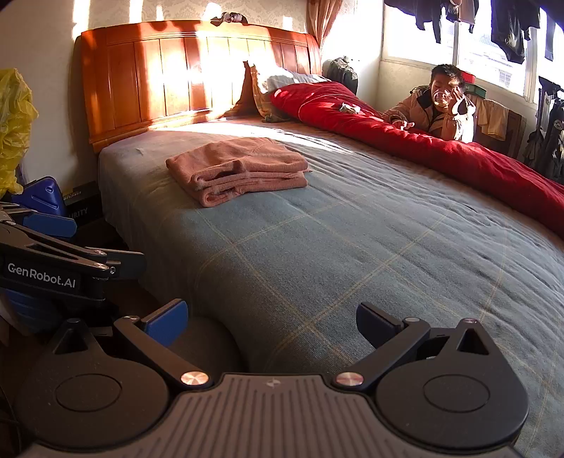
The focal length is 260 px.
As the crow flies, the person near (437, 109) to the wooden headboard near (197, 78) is 1.09 meters.
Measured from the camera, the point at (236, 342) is 0.25 meters away.
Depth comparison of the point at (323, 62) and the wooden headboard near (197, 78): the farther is the point at (323, 62).
